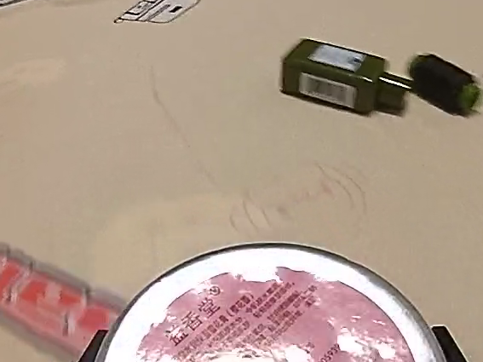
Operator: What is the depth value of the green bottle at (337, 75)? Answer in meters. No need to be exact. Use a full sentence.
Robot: The green bottle at (337, 75) appears at a camera distance of 0.32 meters.
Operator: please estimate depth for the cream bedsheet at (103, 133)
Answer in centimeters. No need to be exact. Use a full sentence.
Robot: From the lens, the cream bedsheet at (103, 133) is about 30 centimeters away.
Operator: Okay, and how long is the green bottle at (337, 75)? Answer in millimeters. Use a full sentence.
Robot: The object referred to as the green bottle at (337, 75) is roughly 82 millimeters long.
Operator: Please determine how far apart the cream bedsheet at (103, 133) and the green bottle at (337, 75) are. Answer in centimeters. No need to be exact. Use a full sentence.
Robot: The distance separating the cream bedsheet at (103, 133) and the green bottle at (337, 75) is roughly 15 centimeters.
